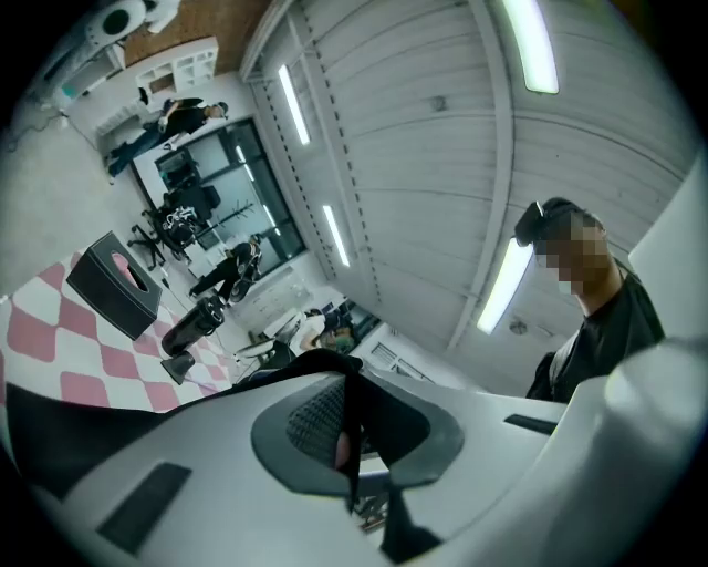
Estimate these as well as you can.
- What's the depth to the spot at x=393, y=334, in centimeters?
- 473.7 cm
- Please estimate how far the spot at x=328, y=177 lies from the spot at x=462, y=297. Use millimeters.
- 2897 mm
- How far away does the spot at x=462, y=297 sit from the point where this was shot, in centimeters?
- 208.1 cm
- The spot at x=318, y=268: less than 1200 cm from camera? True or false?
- True
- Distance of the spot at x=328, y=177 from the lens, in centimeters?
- 263.4 cm
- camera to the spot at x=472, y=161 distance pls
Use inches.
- 42.7 in
